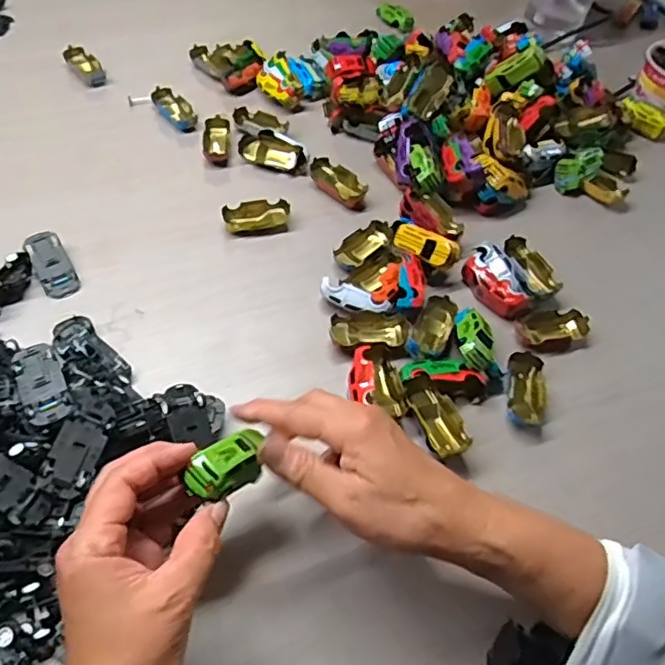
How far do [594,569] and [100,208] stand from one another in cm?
50.7

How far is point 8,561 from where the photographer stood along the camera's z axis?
0.344 m

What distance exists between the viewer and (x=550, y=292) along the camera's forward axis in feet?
1.779

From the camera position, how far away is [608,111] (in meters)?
0.648

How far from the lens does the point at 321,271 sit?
54.0cm

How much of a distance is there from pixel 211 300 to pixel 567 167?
399 millimetres

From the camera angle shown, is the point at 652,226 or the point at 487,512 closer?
the point at 487,512

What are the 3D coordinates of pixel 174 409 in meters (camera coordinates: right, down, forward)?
(-0.112, 0.054, 0.414)

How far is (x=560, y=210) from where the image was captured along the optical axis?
63.9cm

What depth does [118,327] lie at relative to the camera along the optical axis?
1.588 ft

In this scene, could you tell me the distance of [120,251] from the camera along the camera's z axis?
53.9 cm

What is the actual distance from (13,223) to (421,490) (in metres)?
0.449

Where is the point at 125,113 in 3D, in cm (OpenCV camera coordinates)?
(-23.6, -25.0, 65.2)

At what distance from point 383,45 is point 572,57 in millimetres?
229

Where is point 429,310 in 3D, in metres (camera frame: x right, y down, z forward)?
(0.084, -0.020, 0.521)

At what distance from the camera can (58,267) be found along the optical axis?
0.501m

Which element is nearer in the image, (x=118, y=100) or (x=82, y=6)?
(x=118, y=100)

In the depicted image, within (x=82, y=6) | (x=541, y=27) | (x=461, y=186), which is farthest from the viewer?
(x=541, y=27)

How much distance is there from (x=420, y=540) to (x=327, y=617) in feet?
0.393

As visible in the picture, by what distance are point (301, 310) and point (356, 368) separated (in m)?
0.088

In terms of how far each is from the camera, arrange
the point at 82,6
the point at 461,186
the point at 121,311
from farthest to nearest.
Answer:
the point at 82,6, the point at 461,186, the point at 121,311

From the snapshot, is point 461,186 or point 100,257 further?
point 461,186

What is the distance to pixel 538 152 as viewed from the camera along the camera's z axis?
631mm
